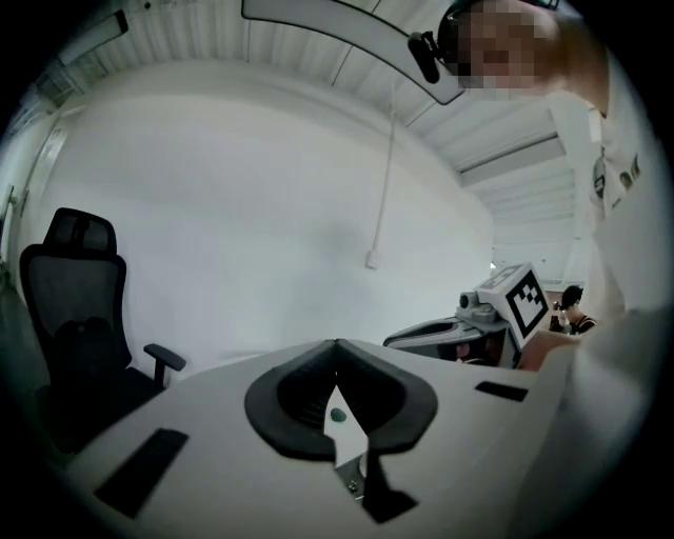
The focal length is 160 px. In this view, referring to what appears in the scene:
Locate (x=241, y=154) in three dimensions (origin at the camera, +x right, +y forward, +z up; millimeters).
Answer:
(-496, 668, 602)

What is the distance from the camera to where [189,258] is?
23.12 inches

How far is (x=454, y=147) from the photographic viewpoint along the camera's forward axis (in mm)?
1129

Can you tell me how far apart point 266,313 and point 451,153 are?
212.5cm

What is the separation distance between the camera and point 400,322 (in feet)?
3.291

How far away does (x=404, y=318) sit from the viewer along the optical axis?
101.5 centimetres

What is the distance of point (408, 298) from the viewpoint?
3.371ft

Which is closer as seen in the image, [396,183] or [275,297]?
[275,297]

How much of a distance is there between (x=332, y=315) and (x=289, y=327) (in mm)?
234

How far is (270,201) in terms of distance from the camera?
72.8cm

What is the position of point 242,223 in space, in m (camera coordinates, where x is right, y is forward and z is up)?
(-0.439, 0.682, 0.207)

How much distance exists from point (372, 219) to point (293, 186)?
494 mm

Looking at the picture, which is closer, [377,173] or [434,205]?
[377,173]

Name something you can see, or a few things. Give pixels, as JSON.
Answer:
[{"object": "office chair", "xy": [74, 317]}]

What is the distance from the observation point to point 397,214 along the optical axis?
1010 mm

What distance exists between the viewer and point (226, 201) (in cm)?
65.3

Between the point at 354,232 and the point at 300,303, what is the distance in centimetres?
49.0

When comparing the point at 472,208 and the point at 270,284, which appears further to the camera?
the point at 472,208
